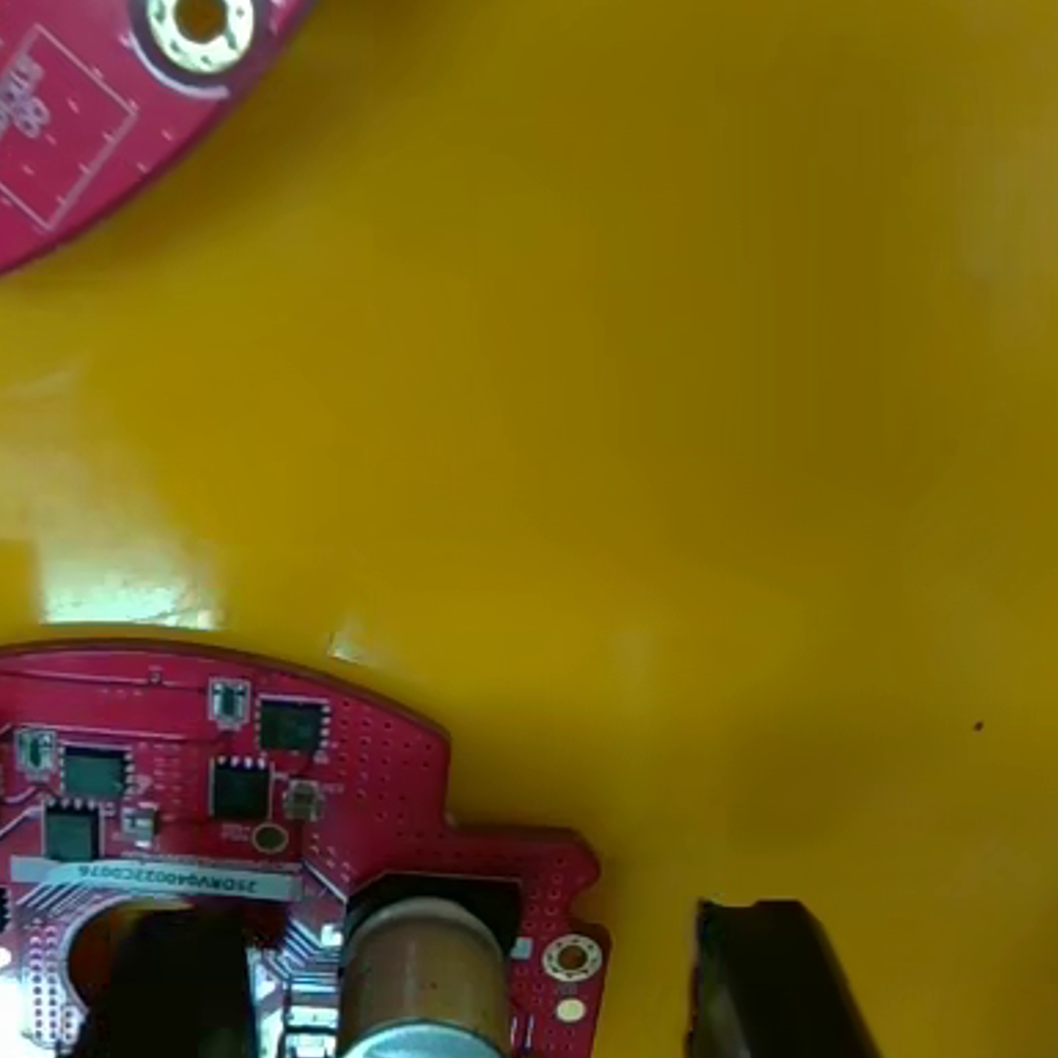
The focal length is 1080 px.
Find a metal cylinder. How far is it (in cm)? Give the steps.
Position in the image: (424, 1015)
Endpoints: (342, 1026), (509, 1026)
Apparent size = 509 - 342 = 167 px
Actual size ≈ 1.5 cm
Distance from the camera = focal length × actual size / apparent size = 1080 × 1.5 / 167 = 9.7 cm
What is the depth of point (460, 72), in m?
0.076
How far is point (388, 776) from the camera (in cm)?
10.3
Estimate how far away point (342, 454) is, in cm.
9.0
